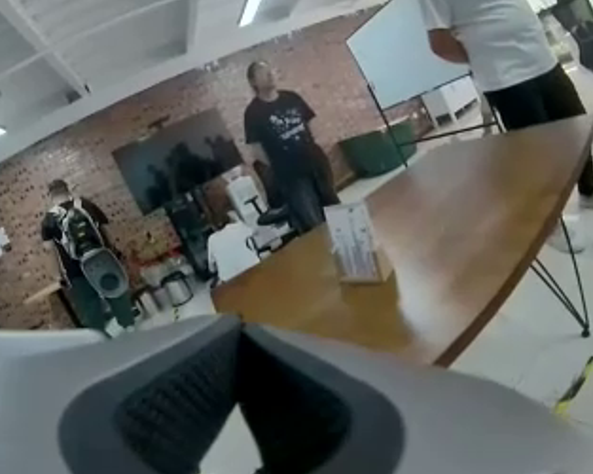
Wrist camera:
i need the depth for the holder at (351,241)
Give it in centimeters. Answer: Around 52.5 cm
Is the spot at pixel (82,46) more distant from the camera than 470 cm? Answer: No
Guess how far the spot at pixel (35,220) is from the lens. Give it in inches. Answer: Around 103.2 in
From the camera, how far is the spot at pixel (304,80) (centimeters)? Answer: Around 362.4 cm
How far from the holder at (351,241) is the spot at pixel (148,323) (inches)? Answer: Around 110.5 in
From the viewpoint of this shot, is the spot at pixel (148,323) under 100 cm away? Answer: No
